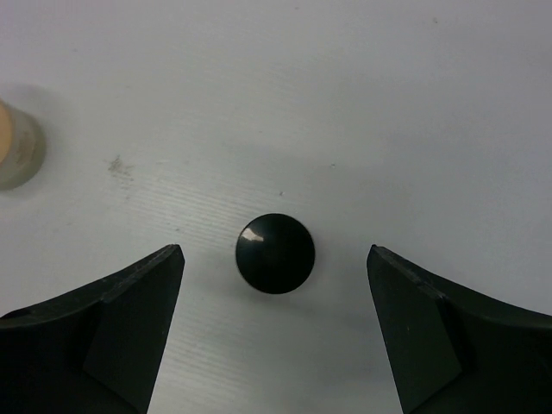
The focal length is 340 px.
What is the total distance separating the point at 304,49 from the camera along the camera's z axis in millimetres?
234

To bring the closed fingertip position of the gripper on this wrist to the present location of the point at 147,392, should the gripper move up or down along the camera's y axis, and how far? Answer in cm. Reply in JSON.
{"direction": "down", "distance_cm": 4.1}

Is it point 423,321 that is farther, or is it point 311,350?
point 311,350

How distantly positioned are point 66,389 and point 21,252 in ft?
0.604

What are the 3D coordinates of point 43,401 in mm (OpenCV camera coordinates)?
(-45, 39, 66)

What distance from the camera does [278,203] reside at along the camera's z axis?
0.222 meters

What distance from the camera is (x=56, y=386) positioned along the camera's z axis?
0.067 metres

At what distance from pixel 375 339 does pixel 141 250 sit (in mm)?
159

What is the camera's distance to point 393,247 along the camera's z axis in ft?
0.725

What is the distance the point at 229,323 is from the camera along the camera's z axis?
0.697ft

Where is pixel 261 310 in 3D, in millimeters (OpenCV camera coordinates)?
(-7, 66, 214)

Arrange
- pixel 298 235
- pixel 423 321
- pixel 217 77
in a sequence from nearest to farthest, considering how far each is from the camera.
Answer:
pixel 423 321
pixel 298 235
pixel 217 77

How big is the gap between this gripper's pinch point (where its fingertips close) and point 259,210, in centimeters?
7.5

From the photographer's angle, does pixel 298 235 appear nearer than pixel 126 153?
Yes

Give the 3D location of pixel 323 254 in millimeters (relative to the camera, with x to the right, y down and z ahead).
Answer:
(33, 31, 219)

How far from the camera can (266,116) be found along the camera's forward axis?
22.8 cm

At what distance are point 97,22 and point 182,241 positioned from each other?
16.2 cm

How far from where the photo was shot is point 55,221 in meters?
0.216

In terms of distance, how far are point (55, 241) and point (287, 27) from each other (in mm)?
210

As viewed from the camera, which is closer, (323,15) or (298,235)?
(298,235)

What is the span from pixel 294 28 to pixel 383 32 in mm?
63

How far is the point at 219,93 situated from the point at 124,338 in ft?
0.573

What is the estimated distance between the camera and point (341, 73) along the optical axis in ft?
0.764

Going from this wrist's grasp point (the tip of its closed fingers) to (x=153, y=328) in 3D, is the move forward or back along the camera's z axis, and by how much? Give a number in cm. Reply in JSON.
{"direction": "back", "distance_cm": 3.3}

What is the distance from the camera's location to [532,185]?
0.751ft

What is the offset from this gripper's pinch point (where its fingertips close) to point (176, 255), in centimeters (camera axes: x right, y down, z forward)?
(-4.1, 0.1, -0.4)

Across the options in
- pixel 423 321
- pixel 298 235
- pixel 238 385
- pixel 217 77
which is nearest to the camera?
pixel 423 321
